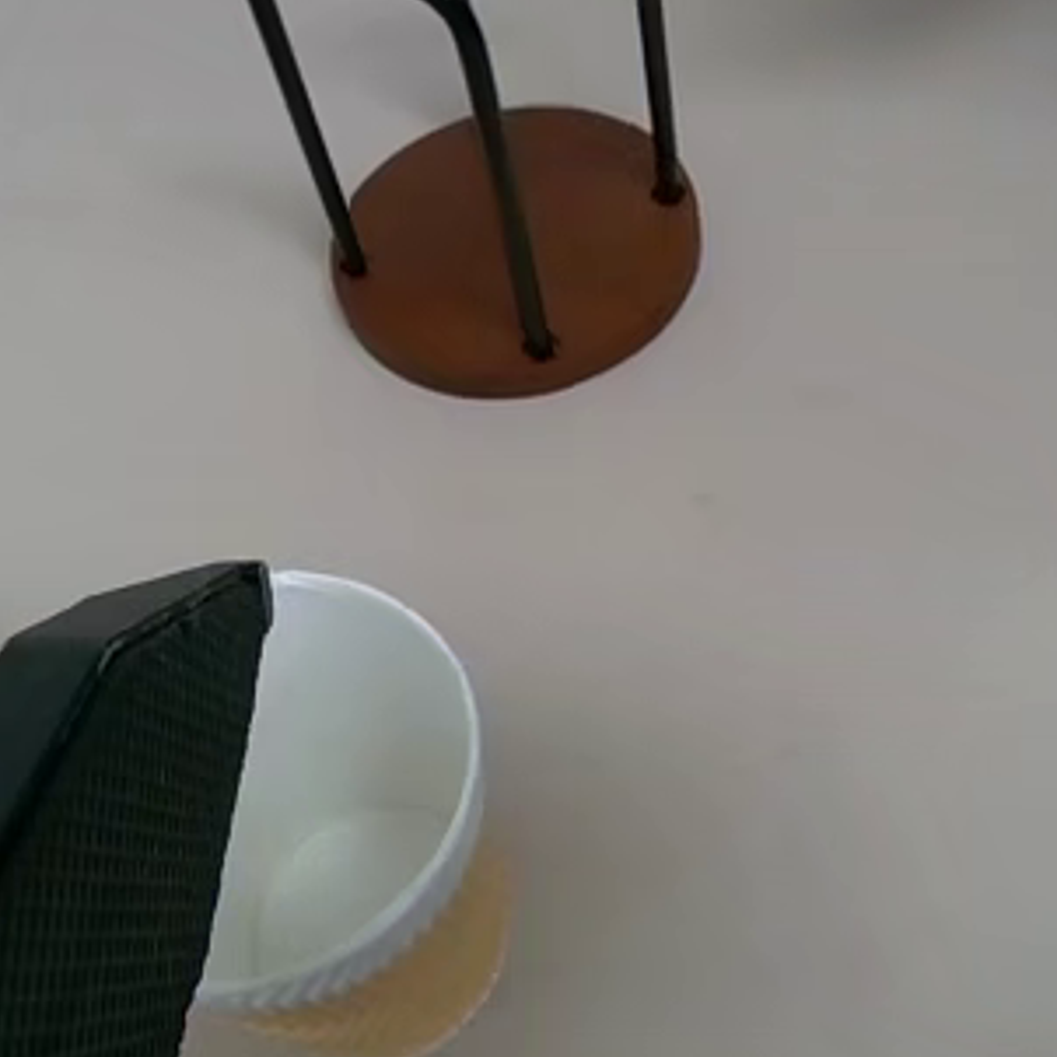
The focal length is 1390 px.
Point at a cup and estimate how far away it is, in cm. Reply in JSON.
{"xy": [390, 950], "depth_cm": 20.8}
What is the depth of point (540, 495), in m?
0.347
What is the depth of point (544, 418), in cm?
36.0
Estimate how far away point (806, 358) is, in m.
0.359
